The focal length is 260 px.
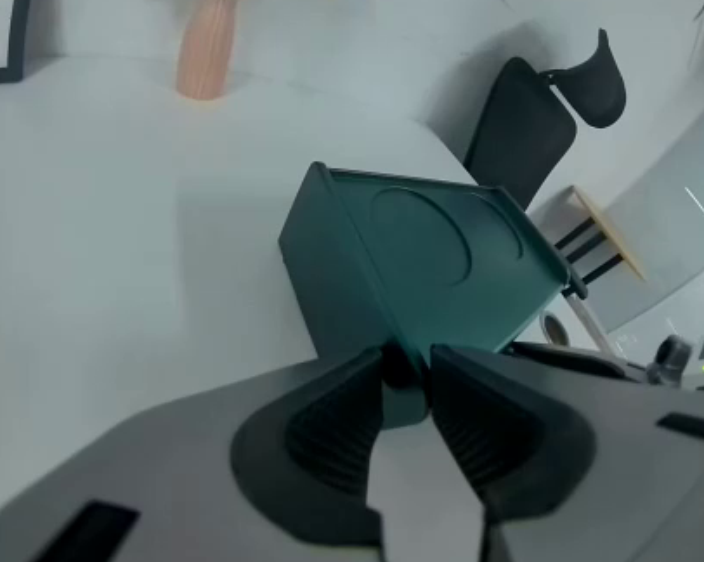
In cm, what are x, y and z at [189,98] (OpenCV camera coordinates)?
(-18.7, -18.7, 22.6)

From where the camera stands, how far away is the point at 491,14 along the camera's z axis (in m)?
0.28

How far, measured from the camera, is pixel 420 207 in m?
0.18

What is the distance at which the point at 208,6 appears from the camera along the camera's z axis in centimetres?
15.2

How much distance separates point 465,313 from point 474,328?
1.1 cm

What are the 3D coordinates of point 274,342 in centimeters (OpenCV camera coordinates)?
(-4.7, 3.8, 16.3)

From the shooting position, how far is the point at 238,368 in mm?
147

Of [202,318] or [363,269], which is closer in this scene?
[363,269]

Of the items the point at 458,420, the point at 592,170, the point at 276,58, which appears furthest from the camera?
the point at 592,170

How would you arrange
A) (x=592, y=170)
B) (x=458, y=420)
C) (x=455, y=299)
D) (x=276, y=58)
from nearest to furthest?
(x=458, y=420), (x=455, y=299), (x=276, y=58), (x=592, y=170)

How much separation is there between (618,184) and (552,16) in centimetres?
227.8

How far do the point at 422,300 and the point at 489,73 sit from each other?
1.948 ft

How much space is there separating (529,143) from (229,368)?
77.4cm

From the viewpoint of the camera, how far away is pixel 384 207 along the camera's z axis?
0.536 ft

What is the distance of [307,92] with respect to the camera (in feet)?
1.11

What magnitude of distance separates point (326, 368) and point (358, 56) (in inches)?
17.41

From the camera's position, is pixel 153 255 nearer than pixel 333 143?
Yes

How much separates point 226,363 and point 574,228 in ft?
8.58

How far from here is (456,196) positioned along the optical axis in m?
0.22

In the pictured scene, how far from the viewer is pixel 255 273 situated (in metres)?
0.18

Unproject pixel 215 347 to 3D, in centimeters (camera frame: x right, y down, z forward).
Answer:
(-7.7, 4.0, 14.7)

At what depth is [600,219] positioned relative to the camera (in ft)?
3.99

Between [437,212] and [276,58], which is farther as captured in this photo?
[276,58]
